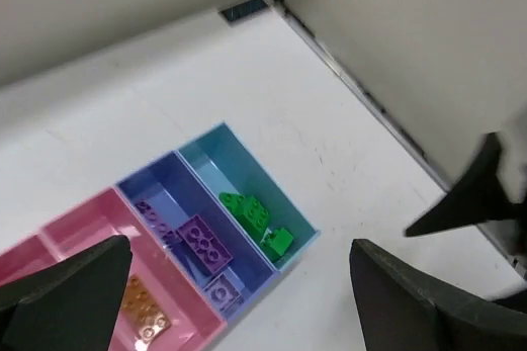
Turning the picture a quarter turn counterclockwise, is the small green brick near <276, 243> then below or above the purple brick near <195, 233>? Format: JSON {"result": "above"}
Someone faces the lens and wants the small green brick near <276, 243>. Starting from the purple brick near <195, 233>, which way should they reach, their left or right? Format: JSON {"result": "left"}
